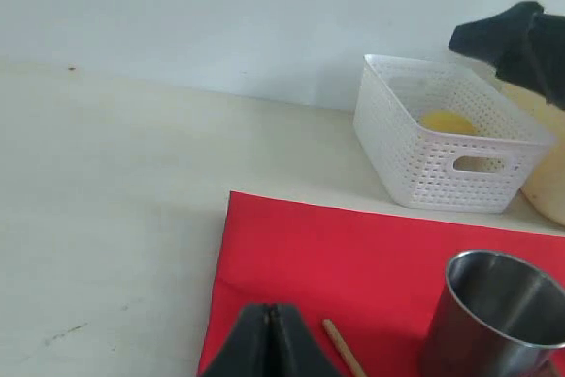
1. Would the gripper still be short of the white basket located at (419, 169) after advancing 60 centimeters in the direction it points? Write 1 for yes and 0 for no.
0
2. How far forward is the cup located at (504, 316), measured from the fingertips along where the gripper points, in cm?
17 centimeters
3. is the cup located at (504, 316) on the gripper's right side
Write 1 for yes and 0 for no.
1
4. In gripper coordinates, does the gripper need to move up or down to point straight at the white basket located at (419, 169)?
down
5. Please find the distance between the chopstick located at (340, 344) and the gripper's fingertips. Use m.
0.22 meters
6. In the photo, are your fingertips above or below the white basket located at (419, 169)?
below
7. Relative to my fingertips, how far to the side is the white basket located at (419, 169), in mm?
144 millimeters right
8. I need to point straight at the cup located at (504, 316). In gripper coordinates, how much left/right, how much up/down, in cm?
15 centimeters right; 10 centimeters down
